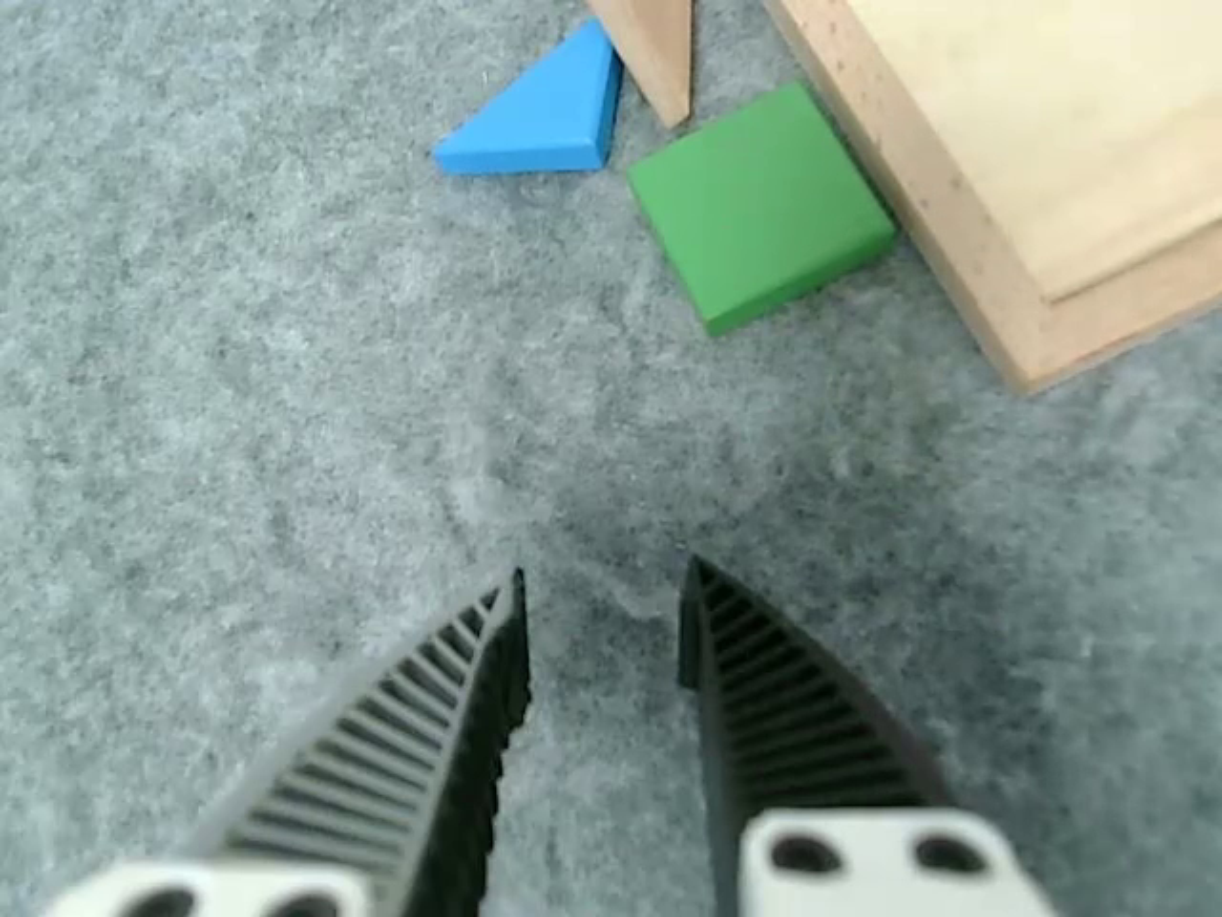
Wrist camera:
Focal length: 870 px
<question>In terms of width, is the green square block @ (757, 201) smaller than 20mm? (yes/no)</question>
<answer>no</answer>
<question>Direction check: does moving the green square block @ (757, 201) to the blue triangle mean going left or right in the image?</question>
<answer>left</answer>
